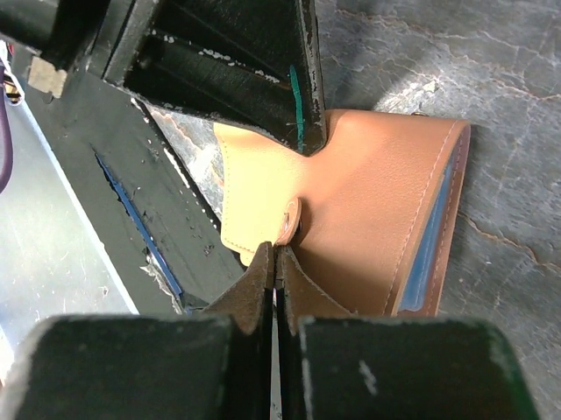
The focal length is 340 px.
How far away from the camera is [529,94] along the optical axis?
0.11m

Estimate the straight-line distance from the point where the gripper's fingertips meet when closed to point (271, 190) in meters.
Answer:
0.03

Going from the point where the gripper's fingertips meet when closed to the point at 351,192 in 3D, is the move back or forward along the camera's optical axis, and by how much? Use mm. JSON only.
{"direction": "back", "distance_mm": 20}

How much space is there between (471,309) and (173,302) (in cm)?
17.5

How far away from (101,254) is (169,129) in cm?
13.6

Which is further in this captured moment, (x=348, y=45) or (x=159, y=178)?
(x=159, y=178)

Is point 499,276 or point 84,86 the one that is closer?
point 499,276

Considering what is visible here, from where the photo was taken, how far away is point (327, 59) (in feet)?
0.48

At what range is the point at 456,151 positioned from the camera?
114 millimetres

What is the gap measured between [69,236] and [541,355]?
0.34m

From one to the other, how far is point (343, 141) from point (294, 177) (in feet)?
0.09

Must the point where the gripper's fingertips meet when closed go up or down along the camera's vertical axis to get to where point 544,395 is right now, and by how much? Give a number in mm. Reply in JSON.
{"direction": "down", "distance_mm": 47}

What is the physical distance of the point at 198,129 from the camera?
198mm

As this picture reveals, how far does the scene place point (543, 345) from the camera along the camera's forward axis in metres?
0.12

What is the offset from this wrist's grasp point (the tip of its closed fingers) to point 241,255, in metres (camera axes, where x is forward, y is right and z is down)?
(0.026, -0.017, 0.005)

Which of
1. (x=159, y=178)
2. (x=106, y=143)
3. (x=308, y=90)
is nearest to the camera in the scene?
(x=308, y=90)

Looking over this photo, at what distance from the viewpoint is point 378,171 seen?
12.4 cm

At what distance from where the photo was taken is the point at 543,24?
0.341 feet

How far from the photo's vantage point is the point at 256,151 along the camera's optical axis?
0.16m

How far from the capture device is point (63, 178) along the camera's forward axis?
0.30 metres

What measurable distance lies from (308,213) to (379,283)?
1.63 inches

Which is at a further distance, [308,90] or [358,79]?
[358,79]

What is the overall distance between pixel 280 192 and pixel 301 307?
0.08m

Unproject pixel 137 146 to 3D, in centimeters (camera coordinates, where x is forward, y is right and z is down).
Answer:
(23.3, -9.6, -4.4)

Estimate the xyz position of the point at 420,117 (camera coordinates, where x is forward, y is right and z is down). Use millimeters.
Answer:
(119, 49, -33)

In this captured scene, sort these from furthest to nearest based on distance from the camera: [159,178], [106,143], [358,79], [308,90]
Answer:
1. [106,143]
2. [159,178]
3. [358,79]
4. [308,90]

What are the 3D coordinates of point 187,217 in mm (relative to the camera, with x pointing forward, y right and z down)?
(215, -57, 4)
